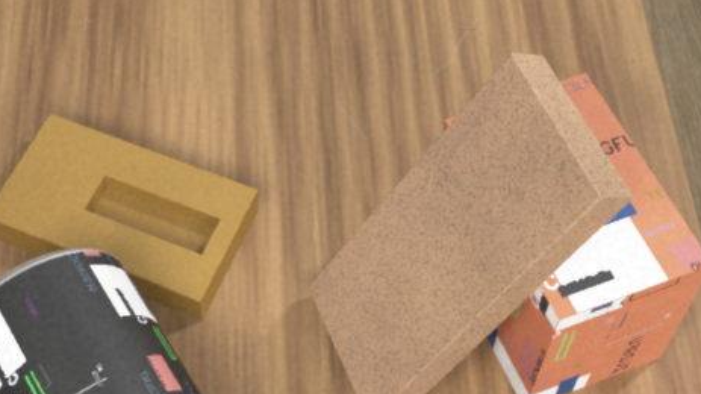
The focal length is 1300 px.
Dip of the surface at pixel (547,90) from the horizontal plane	31 deg
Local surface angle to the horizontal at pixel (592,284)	0 deg
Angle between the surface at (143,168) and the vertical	90 deg
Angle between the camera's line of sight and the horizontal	58 deg
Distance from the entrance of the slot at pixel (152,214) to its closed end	0.01 m
